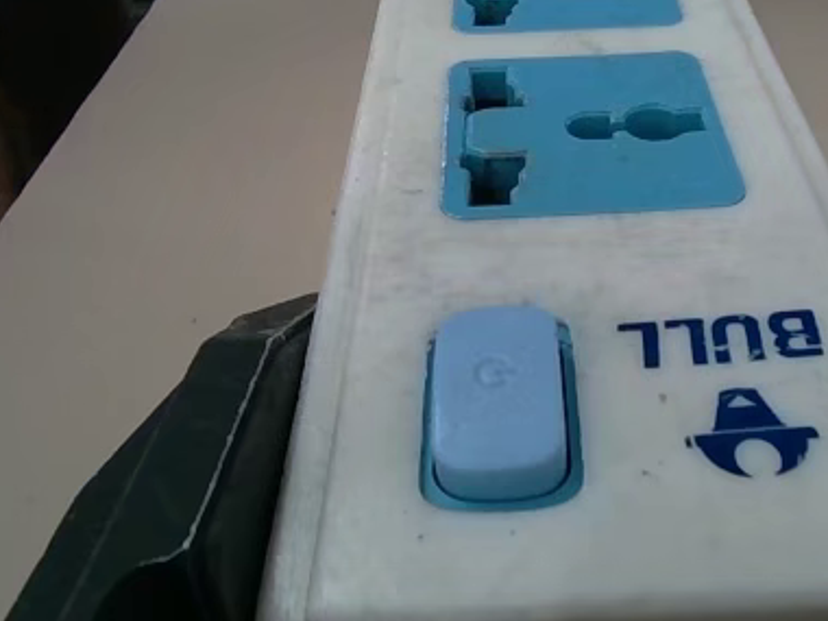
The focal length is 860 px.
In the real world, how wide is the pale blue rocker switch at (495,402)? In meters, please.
roughly 0.011 m
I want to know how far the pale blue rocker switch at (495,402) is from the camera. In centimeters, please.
roughly 6.6 cm
